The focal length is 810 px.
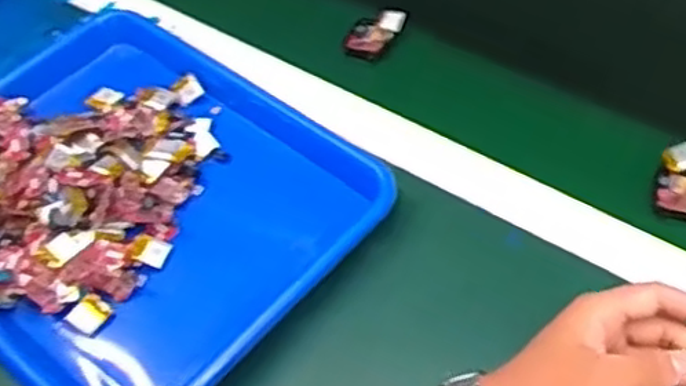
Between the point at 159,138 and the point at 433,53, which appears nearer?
the point at 159,138

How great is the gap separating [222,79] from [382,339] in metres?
0.248

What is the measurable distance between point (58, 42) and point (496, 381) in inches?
18.51

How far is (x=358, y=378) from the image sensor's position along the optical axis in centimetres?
56.2

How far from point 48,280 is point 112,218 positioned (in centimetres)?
5.5

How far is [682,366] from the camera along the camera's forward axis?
16.56 inches

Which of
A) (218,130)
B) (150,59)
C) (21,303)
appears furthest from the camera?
(150,59)

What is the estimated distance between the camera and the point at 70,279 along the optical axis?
1.884 ft

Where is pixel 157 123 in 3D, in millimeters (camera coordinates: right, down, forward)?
(-136, -53, 640)

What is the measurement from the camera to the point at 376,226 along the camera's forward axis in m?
0.561

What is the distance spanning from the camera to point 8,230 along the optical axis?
0.603m

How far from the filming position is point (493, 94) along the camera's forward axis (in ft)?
2.297

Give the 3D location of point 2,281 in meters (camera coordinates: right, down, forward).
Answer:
(-0.217, 0.057, 0.579)

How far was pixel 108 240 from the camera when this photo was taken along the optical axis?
0.589 meters

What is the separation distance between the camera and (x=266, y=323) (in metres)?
0.521

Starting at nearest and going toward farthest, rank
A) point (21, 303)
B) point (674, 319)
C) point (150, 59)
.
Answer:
point (674, 319) → point (21, 303) → point (150, 59)

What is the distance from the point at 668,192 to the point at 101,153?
1.343ft

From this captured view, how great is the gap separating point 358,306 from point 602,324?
0.177 m

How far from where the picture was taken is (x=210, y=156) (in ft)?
2.069

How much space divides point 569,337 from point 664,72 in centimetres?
97.0

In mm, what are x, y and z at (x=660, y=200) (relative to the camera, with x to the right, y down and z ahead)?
(221, 6, 543)

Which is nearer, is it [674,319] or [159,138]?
[674,319]
